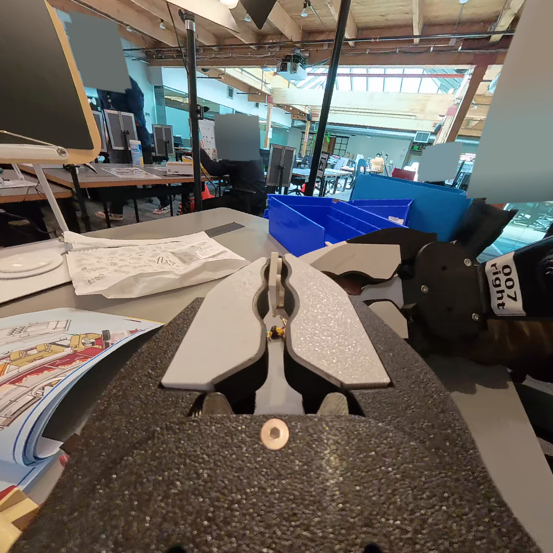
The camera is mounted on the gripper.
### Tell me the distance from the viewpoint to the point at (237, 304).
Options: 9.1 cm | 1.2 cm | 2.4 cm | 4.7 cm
9.1 cm

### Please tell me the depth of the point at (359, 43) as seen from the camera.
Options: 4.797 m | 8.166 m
4.797 m

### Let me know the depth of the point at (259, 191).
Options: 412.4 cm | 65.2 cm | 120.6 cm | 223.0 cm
223.0 cm

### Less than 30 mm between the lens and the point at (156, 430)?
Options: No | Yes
No

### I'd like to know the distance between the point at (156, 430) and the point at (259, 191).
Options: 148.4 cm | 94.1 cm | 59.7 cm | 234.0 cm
234.0 cm

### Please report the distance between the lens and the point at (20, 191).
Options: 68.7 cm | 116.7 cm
116.7 cm

